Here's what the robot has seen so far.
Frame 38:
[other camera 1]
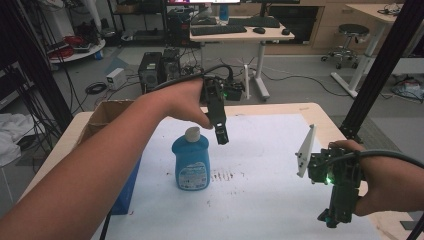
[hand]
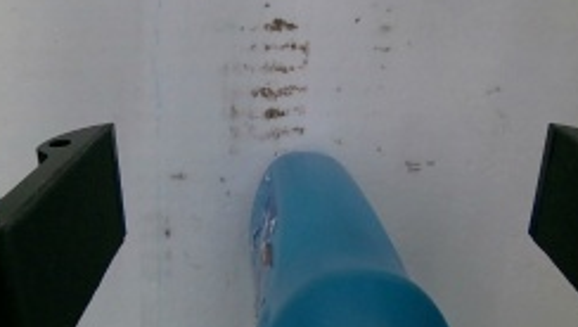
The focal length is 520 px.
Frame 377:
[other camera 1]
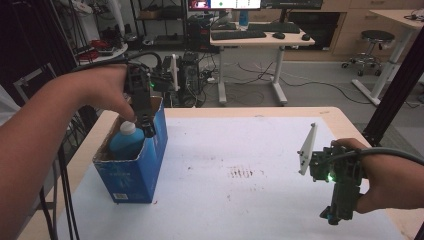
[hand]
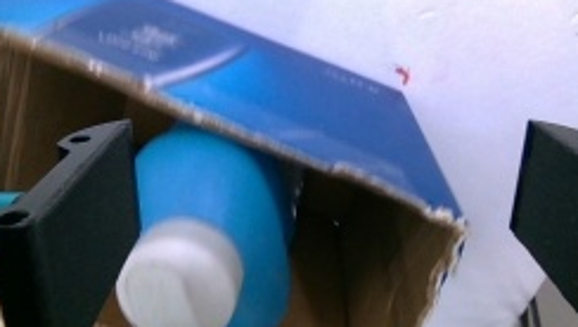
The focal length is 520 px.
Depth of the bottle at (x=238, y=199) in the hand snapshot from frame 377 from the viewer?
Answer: 153 mm
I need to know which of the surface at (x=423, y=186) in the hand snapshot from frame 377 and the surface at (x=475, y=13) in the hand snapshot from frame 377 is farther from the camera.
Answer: the surface at (x=475, y=13) in the hand snapshot from frame 377
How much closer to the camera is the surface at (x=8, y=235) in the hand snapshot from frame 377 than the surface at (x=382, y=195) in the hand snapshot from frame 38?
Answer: 215 mm
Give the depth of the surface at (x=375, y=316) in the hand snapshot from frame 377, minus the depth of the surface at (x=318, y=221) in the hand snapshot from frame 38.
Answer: 48 mm
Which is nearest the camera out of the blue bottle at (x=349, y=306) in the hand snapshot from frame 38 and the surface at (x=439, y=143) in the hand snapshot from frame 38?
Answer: the blue bottle at (x=349, y=306) in the hand snapshot from frame 38
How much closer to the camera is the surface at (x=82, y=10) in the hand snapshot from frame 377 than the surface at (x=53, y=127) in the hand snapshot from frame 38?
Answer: 68 mm
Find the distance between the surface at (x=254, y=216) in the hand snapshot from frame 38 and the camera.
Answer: 262 mm
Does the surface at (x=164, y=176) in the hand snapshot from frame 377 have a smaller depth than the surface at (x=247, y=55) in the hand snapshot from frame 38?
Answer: yes
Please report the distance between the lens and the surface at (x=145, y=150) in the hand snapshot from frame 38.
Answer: 270 mm
